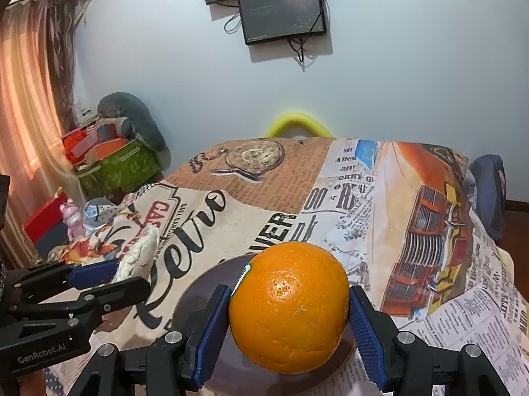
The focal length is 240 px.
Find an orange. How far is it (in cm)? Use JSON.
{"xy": [289, 305], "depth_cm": 9.3}
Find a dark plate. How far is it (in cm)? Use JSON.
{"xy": [241, 380], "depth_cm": 18.1}
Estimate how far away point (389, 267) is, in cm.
27.1
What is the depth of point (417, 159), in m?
0.400
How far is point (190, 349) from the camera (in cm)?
6.6
